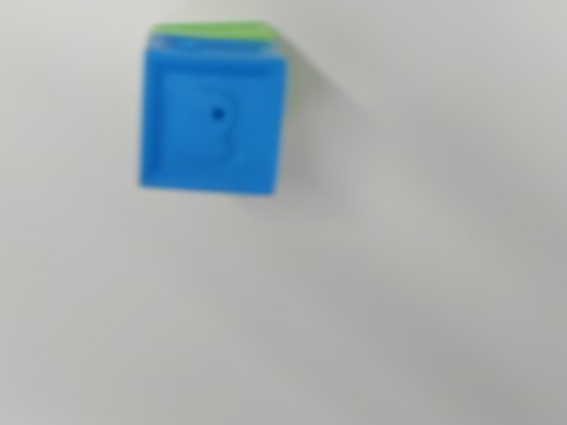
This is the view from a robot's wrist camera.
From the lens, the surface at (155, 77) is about 13.0in away.
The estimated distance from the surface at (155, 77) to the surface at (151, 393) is 8.4in.
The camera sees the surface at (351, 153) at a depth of 17.9in.
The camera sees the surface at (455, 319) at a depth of 19.0in.
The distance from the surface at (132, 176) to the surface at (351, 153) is 4.4in.
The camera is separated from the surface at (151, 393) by 19.0in.
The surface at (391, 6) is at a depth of 17.1in.
